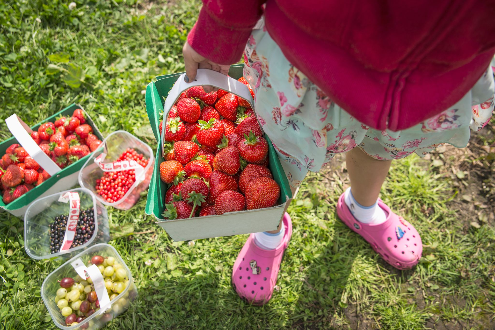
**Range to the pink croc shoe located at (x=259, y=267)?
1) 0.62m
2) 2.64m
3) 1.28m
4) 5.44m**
1

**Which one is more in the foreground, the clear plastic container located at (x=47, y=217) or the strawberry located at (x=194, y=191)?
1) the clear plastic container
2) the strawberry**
2

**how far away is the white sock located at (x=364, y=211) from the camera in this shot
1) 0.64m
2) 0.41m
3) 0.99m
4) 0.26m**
1

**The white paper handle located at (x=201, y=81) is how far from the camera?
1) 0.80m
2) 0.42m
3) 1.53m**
2

